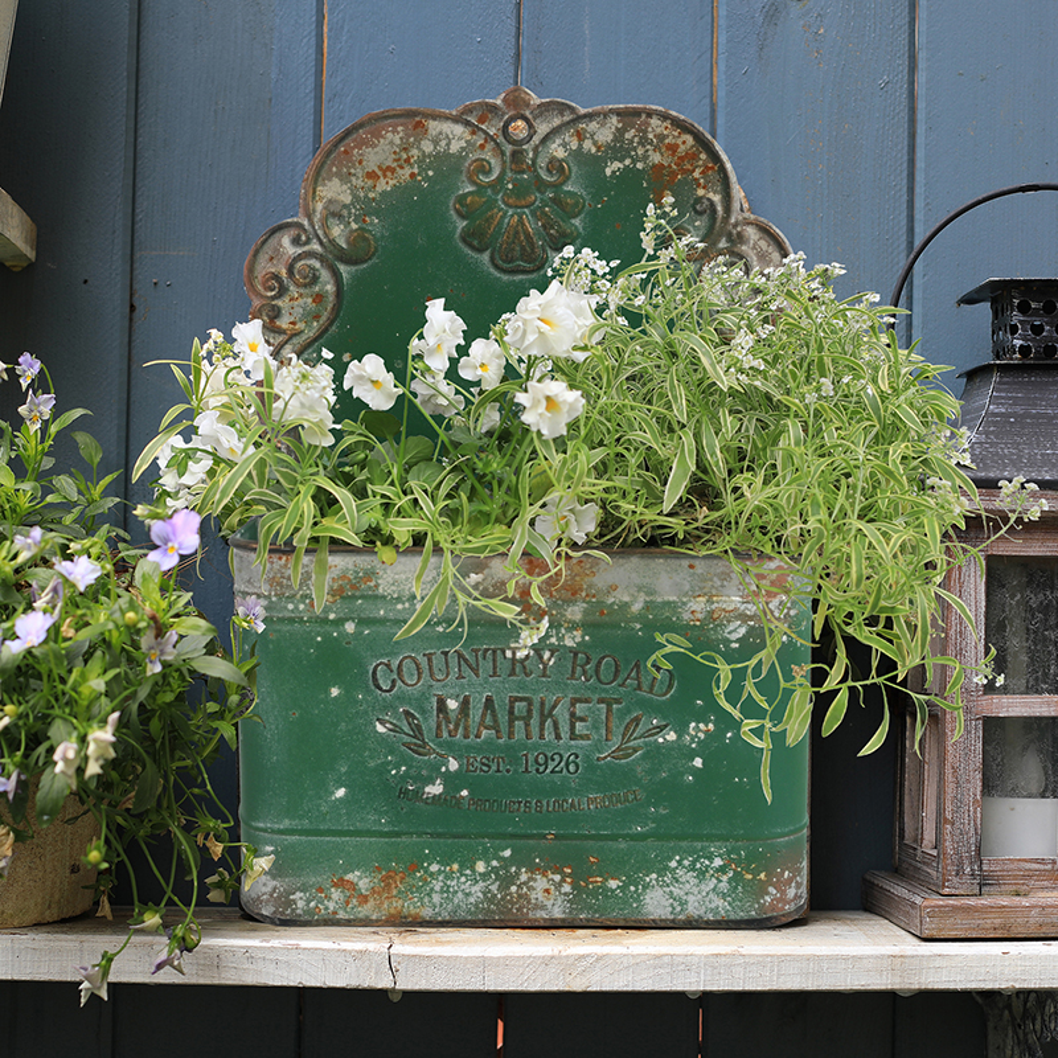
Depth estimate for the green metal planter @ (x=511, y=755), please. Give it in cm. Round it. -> ~74 cm.
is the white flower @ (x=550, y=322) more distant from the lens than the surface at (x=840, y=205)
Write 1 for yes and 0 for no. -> 0
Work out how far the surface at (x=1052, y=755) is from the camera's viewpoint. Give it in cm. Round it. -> ~78 cm.
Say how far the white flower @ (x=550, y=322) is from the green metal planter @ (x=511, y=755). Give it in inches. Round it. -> ~9 in.
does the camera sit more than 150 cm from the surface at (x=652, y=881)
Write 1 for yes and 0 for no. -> 0
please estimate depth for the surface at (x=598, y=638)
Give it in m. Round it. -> ~0.74 m.
